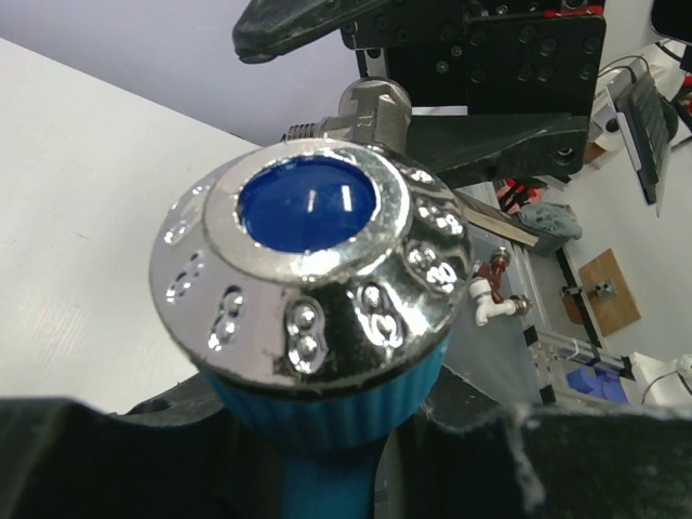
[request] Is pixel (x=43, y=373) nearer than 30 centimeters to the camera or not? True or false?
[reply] false
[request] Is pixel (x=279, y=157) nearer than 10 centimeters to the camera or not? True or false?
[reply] true
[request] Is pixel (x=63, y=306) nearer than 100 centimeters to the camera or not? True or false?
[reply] true
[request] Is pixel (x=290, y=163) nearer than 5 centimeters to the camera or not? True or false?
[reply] false
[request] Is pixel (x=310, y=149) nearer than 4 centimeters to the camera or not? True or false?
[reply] false
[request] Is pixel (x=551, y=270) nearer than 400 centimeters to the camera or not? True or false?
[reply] true
